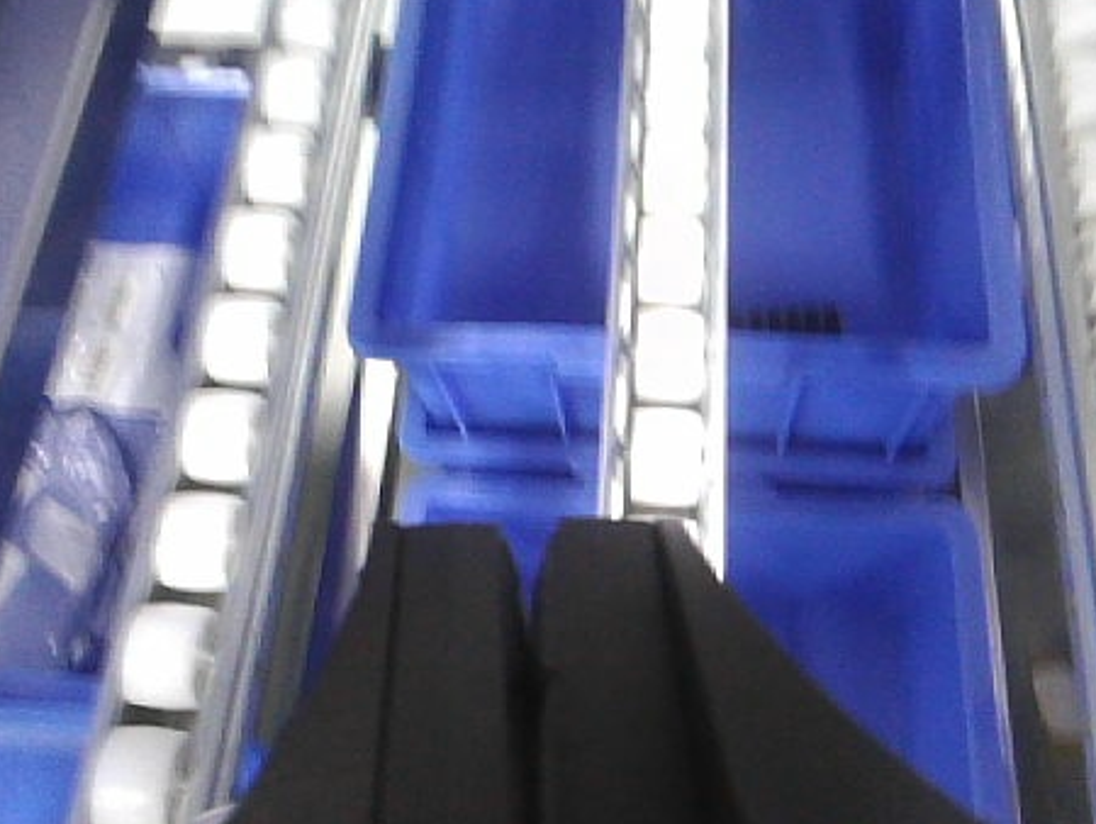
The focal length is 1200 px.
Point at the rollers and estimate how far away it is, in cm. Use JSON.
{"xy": [668, 344], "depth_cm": 40.9}
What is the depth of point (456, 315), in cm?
81.0
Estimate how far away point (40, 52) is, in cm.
46.1
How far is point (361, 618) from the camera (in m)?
0.101
